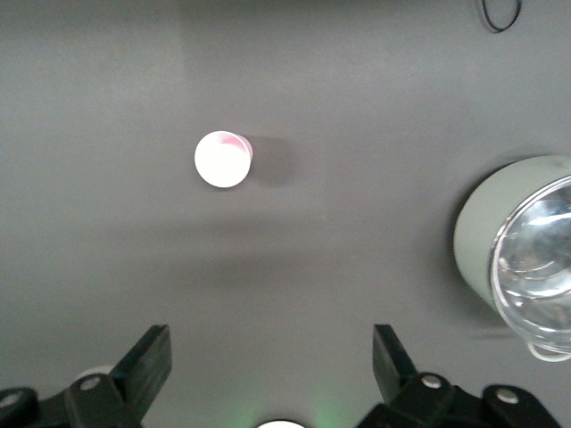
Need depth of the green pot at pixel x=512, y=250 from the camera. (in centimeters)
53.1 centimeters
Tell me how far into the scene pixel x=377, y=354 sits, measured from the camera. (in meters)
0.141 meters
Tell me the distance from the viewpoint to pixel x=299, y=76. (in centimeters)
51.8 centimeters
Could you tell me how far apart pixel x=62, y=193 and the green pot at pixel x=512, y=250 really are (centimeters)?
74.7 centimeters
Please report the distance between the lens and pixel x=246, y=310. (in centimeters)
62.8 centimeters
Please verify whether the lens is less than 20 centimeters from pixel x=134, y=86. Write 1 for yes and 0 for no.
0
